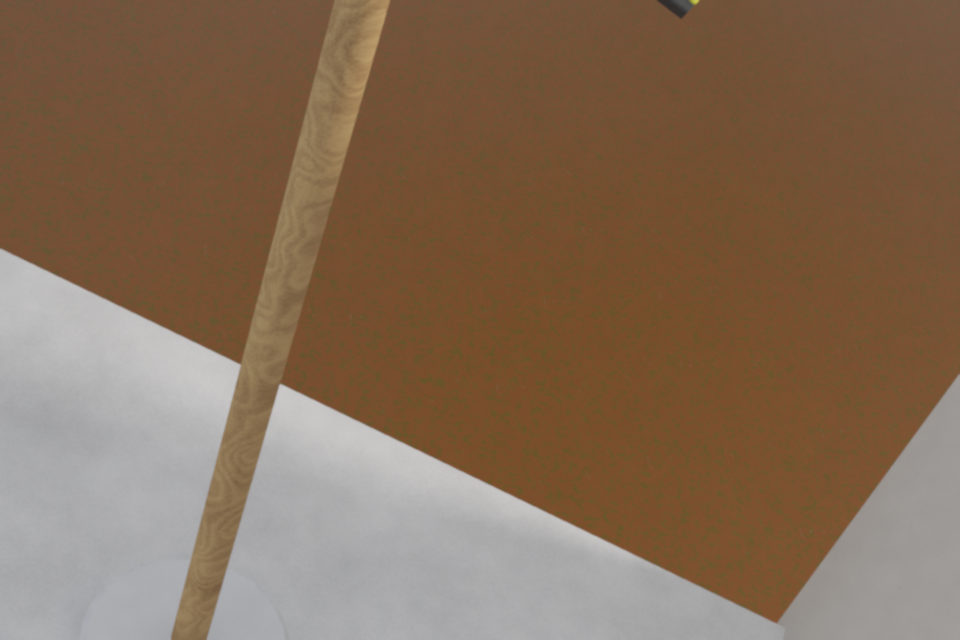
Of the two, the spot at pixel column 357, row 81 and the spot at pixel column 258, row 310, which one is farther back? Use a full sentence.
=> Of the spot at pixel column 357, row 81 and the spot at pixel column 258, row 310, the one with the larger depth is the spot at pixel column 258, row 310.
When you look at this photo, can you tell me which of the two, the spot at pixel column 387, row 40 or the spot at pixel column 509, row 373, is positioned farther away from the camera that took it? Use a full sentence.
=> Comparing how far the spot at pixel column 387, row 40 and the spot at pixel column 509, row 373 are from the camera, the farther is the spot at pixel column 387, row 40.
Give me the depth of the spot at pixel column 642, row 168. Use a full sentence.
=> The spot at pixel column 642, row 168 has a depth from the camera of 2.39 m.
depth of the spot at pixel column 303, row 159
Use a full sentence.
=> Relative to the camera, the spot at pixel column 303, row 159 sits at a depth of 0.30 m.
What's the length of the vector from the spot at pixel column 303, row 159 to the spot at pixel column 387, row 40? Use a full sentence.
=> The estimated distance from the spot at pixel column 387, row 40 to the spot at pixel column 303, row 159 is 2.21 m.
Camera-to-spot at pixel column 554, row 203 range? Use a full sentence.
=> From the lens, the spot at pixel column 554, row 203 is about 2.21 m away.
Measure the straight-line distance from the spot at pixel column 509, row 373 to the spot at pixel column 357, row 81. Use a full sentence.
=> The distance of the spot at pixel column 509, row 373 from the spot at pixel column 357, row 81 is about 1.58 m.
